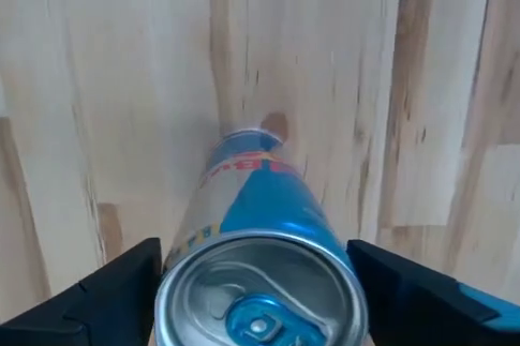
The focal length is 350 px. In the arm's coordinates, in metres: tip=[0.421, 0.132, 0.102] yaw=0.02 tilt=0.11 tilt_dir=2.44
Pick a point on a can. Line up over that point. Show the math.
Can: pixel (262, 321)
Going straight down, the gripper lands at: (263, 253)
Offset right in the image ≈ 0.000 m
Offset up in the image ≈ -0.005 m
Image right, in the arm's axes = (cos(yaw), sin(yaw)) = (cos(0.02), sin(0.02)) = (1.000, 0.020)
Image up, in the arm's axes = (-sin(yaw), cos(yaw)) = (-0.020, 1.000)
Move = offset right · image right + offset up · image up = 0.000 · (1.000, 0.020) + (-0.005) · (-0.020, 1.000) = (0.000, -0.005) m
New position = tip + move = (0.421, 0.132) + (0.000, -0.005) = (0.421, 0.127) m
Distance to move = √(0.000² + (-0.005)²) = 0.005 m
Lined up to begin with (within 0.02 m)? 0.005 < 0.02, so yes
